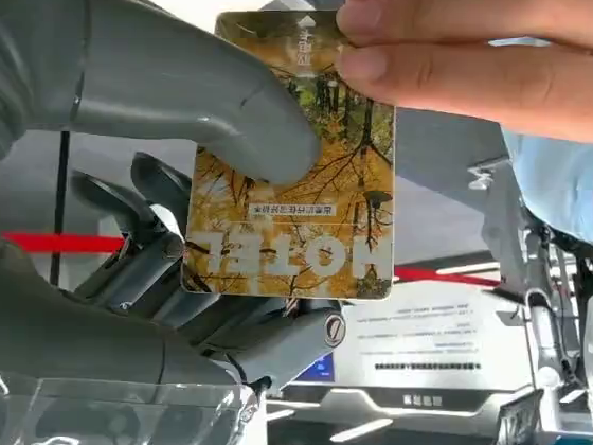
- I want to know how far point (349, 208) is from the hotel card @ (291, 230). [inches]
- It's about 0.7 inches.
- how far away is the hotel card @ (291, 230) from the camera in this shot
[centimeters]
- That's 12.6 centimeters.
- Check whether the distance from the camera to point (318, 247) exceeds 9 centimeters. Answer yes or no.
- yes
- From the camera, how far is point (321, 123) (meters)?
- Looks like 0.128 meters.
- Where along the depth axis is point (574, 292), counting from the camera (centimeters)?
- The camera is 170.0 centimeters from point (574, 292).
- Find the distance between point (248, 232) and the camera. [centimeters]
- It's roughly 12.8 centimeters from the lens.
